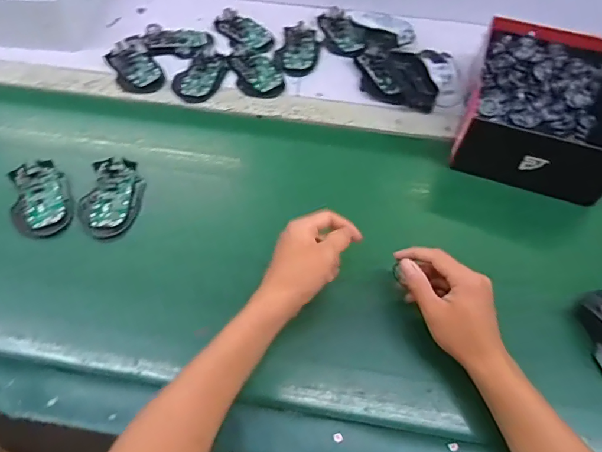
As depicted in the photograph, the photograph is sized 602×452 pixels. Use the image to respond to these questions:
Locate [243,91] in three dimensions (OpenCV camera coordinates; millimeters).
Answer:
(-90, -206, 689)

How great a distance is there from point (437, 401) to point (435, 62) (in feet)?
1.661

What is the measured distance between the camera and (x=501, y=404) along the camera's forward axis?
42.5 cm

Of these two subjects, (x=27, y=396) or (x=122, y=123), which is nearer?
(x=27, y=396)

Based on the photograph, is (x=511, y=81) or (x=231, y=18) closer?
(x=511, y=81)

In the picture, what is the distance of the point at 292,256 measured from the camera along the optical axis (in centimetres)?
43.4

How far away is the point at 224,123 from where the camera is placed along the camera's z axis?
2.130 feet

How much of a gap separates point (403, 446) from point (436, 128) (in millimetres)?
445

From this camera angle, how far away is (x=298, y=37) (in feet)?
2.540

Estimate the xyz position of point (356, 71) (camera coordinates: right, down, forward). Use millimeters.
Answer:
(85, -241, 718)

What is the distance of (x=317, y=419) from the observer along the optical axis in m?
0.442

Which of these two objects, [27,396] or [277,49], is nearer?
[27,396]

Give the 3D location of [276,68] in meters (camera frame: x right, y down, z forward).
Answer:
(-0.040, -0.247, 0.711)

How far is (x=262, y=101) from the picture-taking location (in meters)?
0.679

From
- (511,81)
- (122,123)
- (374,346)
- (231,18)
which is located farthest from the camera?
(231,18)

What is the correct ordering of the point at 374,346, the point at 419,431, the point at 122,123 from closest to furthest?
1. the point at 419,431
2. the point at 374,346
3. the point at 122,123

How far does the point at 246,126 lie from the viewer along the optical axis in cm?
64.9

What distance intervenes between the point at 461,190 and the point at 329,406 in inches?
12.49

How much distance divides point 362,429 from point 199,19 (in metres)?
0.698

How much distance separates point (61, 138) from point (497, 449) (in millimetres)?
638

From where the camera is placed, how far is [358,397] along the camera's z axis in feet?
1.503

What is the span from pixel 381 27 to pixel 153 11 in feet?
1.322

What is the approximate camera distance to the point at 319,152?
0.619 m
